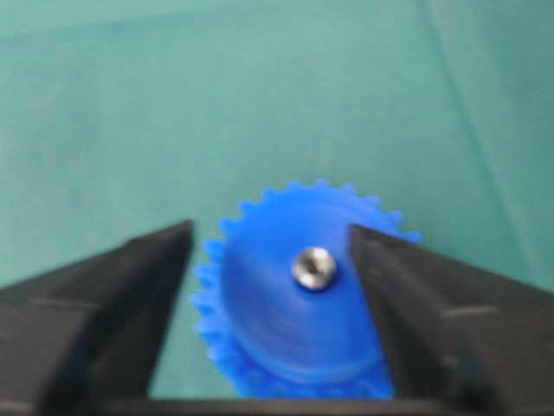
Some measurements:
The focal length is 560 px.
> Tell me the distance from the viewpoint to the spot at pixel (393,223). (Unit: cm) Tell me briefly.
In this image, the depth of the spot at pixel (393,223) is roughly 18.7 cm.
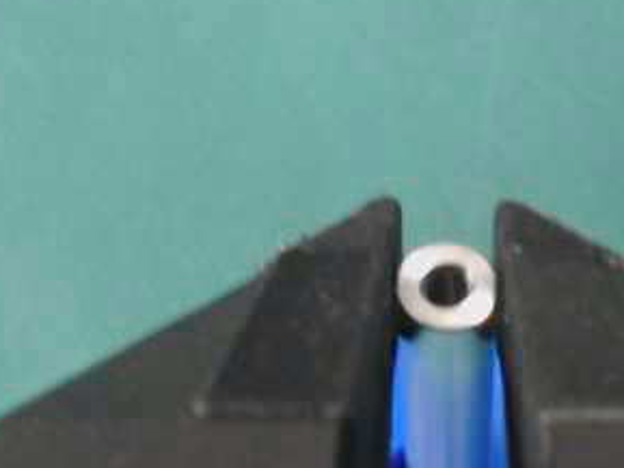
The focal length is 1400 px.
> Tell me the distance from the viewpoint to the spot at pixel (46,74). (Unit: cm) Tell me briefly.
In this image, the depth of the spot at pixel (46,74) is roughly 29.5 cm.
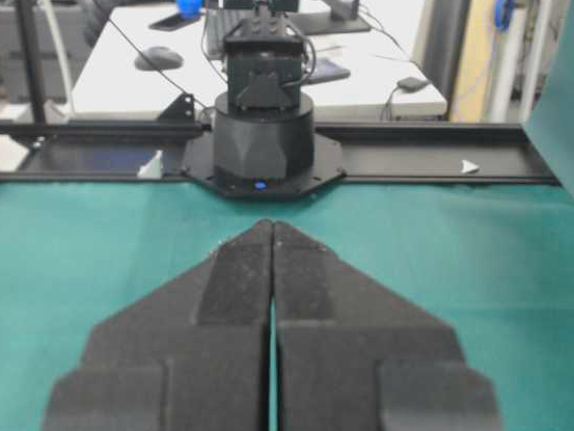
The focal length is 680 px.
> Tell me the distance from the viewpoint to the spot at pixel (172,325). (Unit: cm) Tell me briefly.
In this image, the depth of the spot at pixel (172,325) is roughly 9.5 cm.
